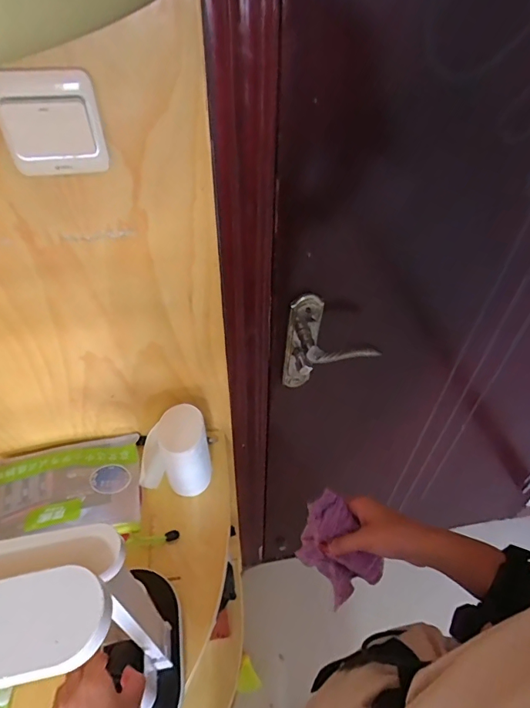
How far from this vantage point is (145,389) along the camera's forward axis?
2.207 ft

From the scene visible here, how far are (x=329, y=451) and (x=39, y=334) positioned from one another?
1.144m

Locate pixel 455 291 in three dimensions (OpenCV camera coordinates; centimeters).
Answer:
(45.4, -14.9, 104.0)

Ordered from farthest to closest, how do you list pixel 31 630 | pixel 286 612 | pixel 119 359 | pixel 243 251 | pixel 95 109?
1. pixel 286 612
2. pixel 119 359
3. pixel 243 251
4. pixel 95 109
5. pixel 31 630

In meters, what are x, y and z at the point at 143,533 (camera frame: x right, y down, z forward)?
(-0.175, 0.258, 0.630)

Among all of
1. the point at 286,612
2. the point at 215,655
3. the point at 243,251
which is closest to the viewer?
the point at 243,251

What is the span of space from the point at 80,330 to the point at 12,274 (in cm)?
10.7

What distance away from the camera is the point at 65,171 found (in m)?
0.422

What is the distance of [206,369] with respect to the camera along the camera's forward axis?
2.211 feet

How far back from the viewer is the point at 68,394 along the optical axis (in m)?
0.652

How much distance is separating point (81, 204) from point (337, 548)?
0.464 m

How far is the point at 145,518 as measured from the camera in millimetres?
641

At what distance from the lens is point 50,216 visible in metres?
0.453

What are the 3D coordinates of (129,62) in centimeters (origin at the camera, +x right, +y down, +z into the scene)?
(-11.6, -24.8, 37.3)

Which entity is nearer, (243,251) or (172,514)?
(243,251)

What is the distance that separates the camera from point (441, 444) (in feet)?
4.478

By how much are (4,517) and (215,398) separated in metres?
0.354

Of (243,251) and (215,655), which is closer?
(243,251)

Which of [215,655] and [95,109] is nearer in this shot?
[95,109]

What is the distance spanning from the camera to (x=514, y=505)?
4.356 feet

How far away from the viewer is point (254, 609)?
1222 mm

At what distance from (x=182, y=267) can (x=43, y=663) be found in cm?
40.3

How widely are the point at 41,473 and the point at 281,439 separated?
0.927 m
